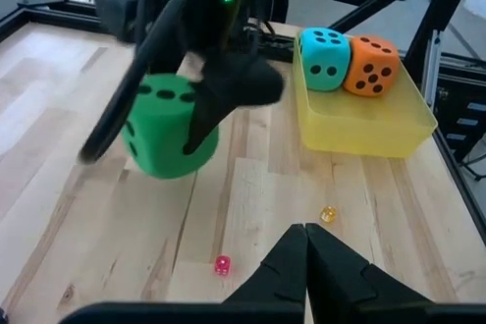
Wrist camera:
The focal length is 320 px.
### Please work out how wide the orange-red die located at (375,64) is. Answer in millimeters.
around 84 mm

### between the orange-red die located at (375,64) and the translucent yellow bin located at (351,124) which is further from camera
the orange-red die

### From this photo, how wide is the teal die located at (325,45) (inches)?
around 3 in

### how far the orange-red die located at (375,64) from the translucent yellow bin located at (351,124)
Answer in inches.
around 7 in

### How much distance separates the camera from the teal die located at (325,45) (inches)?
around 20 in

